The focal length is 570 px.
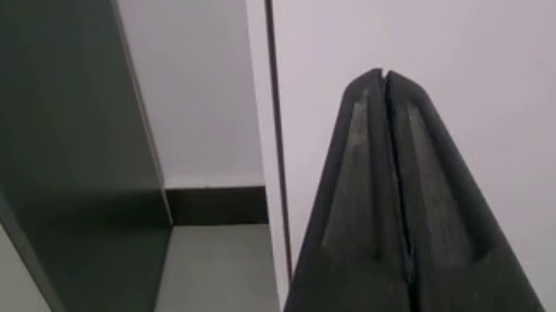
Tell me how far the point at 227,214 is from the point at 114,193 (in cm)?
21.9

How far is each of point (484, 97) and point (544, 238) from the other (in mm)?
146

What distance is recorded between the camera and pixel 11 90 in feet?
1.237

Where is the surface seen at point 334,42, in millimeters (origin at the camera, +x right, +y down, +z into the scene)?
(29, -58, 280)

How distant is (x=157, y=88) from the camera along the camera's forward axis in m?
0.627

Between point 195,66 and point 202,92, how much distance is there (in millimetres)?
35

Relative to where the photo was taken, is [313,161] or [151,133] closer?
[313,161]

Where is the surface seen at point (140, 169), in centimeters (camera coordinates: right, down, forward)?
(-14.8, 1.4, 64.3)

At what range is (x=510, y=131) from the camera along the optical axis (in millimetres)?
318

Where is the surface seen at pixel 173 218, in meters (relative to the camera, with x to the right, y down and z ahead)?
(-0.134, 0.081, 0.768)

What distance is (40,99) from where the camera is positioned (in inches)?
16.34

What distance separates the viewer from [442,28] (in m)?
0.272

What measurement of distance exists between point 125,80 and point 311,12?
363mm

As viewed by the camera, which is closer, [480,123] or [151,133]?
[480,123]

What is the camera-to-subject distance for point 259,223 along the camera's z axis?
2.527ft

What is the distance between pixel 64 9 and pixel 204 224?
39.0 centimetres

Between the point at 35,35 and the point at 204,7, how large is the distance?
189 millimetres

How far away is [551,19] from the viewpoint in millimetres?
266

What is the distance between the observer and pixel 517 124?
314 mm

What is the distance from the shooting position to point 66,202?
45.8 cm
